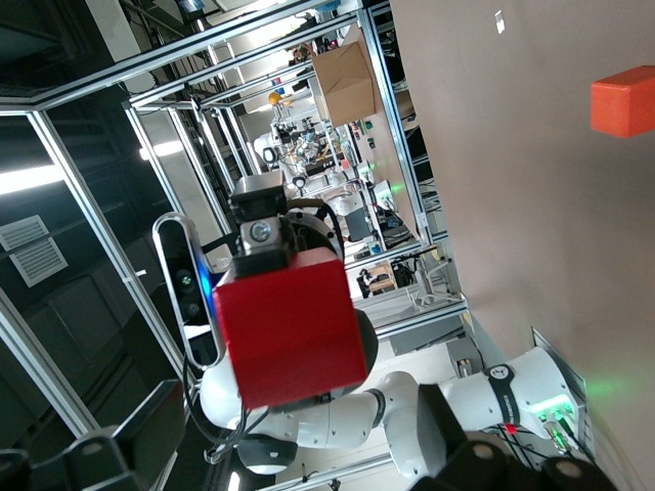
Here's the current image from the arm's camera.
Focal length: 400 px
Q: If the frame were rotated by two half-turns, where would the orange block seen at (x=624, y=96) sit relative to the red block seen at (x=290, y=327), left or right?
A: right
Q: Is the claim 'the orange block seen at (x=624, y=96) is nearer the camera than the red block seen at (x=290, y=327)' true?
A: no
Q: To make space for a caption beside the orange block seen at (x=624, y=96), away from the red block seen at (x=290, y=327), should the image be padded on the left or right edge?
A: right
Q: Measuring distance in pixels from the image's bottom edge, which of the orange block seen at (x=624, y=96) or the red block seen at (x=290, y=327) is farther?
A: the orange block
